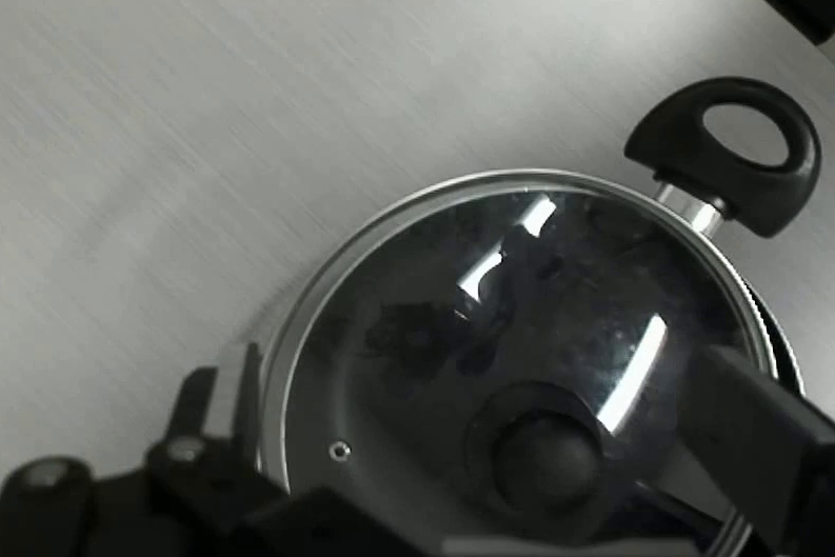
The true width of the short black handle is 7.8 cm.
The lid @ x=496, y=327 and the short black handle @ x=763, y=193 are 13.5 cm apart.
In this image, the depth of the lid @ x=496, y=327 is roughly 37.5 cm.
Looking through the camera, the short black handle is about 35.3 cm away.
